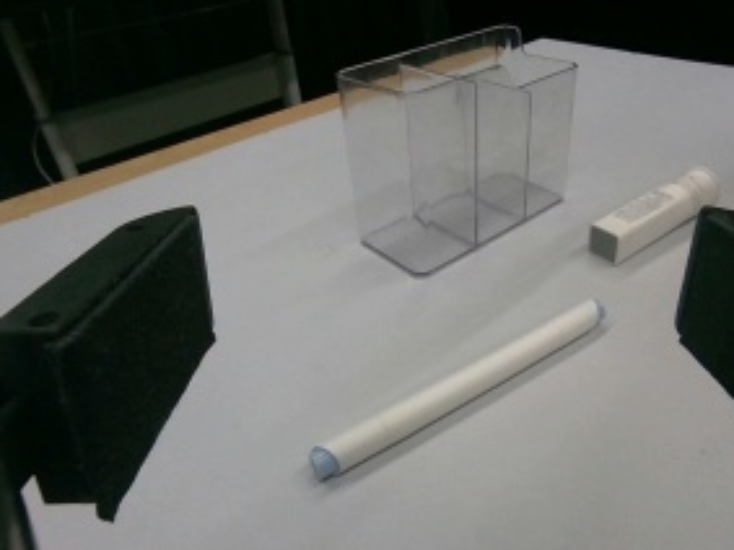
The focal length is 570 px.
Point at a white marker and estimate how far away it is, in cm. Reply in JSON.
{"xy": [338, 455], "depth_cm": 20.6}
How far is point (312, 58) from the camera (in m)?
2.362
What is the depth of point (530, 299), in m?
0.287
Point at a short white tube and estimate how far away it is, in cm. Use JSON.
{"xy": [636, 227], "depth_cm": 29.9}
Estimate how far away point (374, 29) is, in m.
2.510
